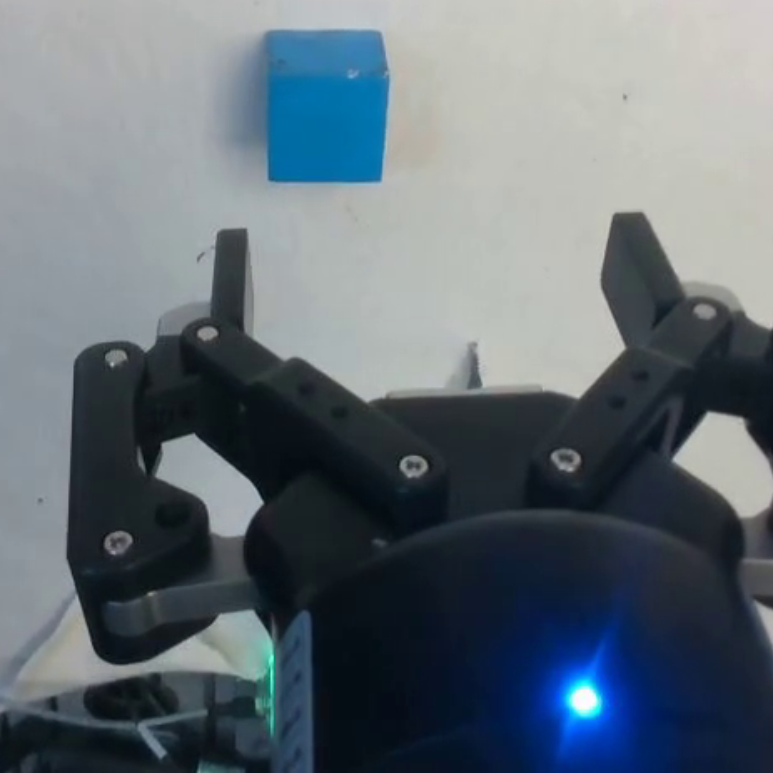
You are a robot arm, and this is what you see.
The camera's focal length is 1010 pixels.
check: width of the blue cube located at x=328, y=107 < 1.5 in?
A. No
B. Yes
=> A. No
